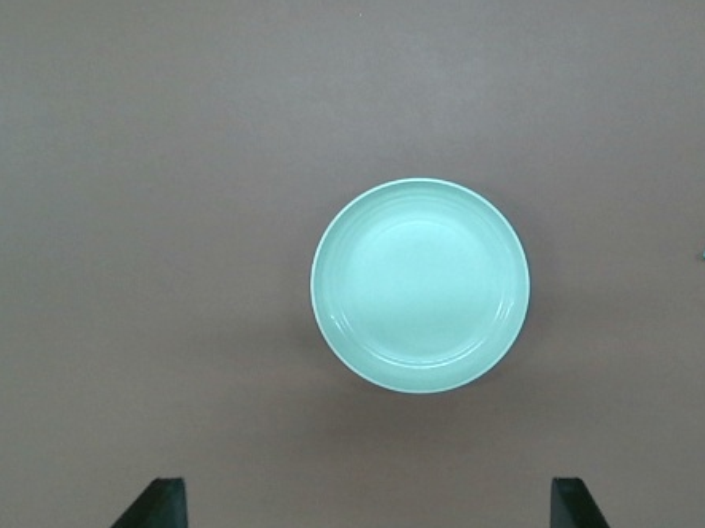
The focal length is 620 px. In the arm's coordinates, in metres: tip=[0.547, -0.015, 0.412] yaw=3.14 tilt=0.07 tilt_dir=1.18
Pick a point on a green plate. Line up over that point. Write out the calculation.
Green plate: at (420, 266)
Spot straight below the gripper: (410, 256)
Gap right in the image ~ 0.009 m
Gap up in the image ~ -0.010 m
Image right, in the arm's axes = (cos(yaw), sin(yaw)) = (cos(3.14), sin(3.14)) = (-1.000, 0.002)
Image up, in the arm's axes = (-sin(yaw), cos(yaw)) = (-0.002, -1.000)
Move = gap right * image right + gap up * image up = 0.009 * (-1.000, 0.002) + (-0.010) * (-0.002, -1.000) = (-0.009, 0.010) m
Target = tip + move = (0.547, -0.015) + (-0.009, 0.010) = (0.538, -0.005) m
Distance to move = sqrt((-0.009)**2 + 0.010**2) = 0.013 m
Lined up to begin with (within 0.02 m)? 0.013 < 0.02, so yes
